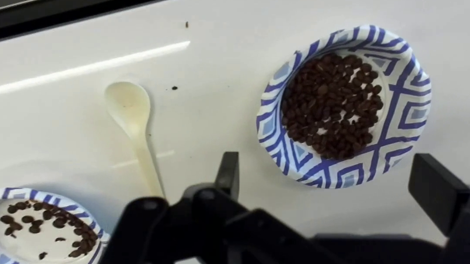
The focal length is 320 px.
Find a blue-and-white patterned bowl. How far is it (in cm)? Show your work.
Location: (367, 41)
Edges: (269, 154), (419, 64)
Apparent size = √((419 - 269)² + (154 - 64)²) = 175 px
Physical size ≈ 14.2 cm
Distance from the camera = focal length · physical size / apparent size = 320 · 14.2 / 175 = 26.0 cm
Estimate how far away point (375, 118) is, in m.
0.311
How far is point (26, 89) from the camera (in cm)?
27.0
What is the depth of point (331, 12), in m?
0.267
